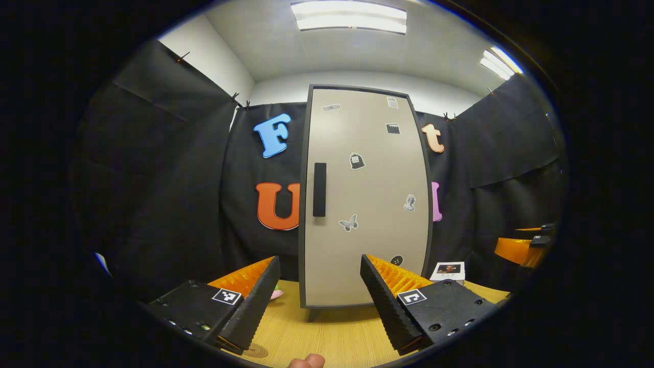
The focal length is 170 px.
distance the spot at pixel (360, 237) and the spot at pixel (337, 205)
In centimeters, please. Answer in a sentence. My estimate is 11.0 cm.
What depth does the camera see the spot at pixel (332, 115) at, in centimeters? Answer in a sentence. The spot at pixel (332, 115) sits about 47.0 cm away.
depth from camera for the spot at pixel (337, 205)
In centimeters, please. Answer in a sentence. It's about 40.3 cm away.
Estimate the distance from the camera to the spot at pixel (313, 141). In centimeters, please. Tell me briefly. 44.5 cm from the camera.
Which is the more faraway one, the spot at pixel (360, 237) or the spot at pixel (250, 174)? Answer in a sentence. The spot at pixel (250, 174) is more distant.
How far do you reckon the spot at pixel (250, 174) is from the spot at pixel (304, 244), in centimeters? Tell me briefly. Around 72.5 cm, point to point.
Measure how far the spot at pixel (332, 115) and the spot at pixel (313, 141) are from each other. In centimeters, please. Tell me briefly. Approximately 12.6 cm.
From this vantage point, how far off is the spot at pixel (304, 244), in centimeters? Tell me briefly. Roughly 38.3 cm from the viewpoint.
